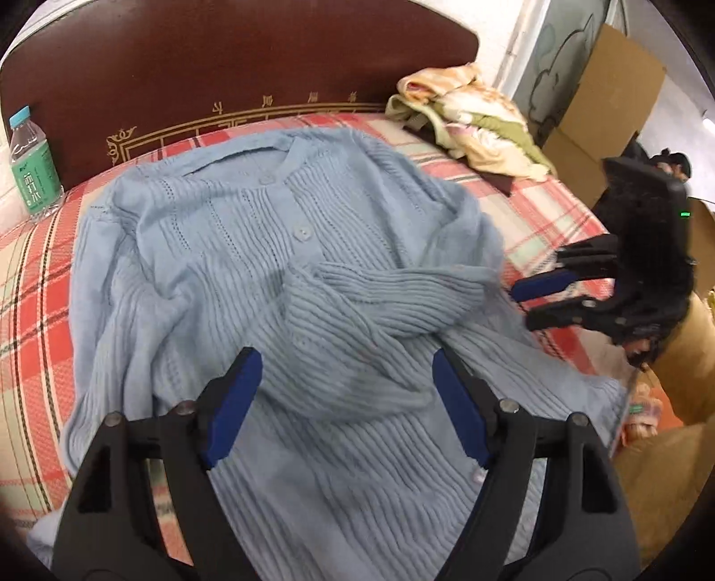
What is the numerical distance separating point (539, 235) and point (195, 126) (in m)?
0.484

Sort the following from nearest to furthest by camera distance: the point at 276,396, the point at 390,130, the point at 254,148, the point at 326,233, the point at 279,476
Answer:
the point at 279,476, the point at 276,396, the point at 326,233, the point at 254,148, the point at 390,130

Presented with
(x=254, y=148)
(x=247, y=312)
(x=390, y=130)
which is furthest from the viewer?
(x=390, y=130)

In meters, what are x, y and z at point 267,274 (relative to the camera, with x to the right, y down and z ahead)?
(-0.052, -0.006, 0.175)

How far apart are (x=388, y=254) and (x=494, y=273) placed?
85 millimetres

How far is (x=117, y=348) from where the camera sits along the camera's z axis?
0.099 meters

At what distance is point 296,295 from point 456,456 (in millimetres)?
133

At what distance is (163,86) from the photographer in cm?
20.6

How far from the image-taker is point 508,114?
1.441 feet

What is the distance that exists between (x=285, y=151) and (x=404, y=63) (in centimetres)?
31.1

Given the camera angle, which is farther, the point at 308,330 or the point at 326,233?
the point at 326,233

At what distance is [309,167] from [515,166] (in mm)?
361

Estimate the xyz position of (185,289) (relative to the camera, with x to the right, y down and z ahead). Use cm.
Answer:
(-10.1, 0.4, 15.1)

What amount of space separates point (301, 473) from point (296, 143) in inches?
11.63

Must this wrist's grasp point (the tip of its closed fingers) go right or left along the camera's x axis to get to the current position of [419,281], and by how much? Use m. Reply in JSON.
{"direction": "right", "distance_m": 0.049}

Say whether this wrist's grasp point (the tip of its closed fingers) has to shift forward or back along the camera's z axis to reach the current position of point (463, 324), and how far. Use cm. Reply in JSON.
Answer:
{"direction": "forward", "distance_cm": 5.3}

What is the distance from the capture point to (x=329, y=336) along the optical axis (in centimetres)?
14.8

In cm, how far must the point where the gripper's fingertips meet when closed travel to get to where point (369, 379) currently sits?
2.5

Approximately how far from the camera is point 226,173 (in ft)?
0.760

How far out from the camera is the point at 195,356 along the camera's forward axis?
0.425 feet

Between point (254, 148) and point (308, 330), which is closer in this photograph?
point (308, 330)

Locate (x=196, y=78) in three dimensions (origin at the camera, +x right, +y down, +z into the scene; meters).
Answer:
(-0.183, -0.248, 0.226)

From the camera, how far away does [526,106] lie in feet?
2.280

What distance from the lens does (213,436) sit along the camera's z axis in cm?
6.3

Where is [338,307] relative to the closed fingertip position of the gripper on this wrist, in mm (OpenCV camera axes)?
(-5, -21, 24)

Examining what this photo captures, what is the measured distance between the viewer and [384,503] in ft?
0.344
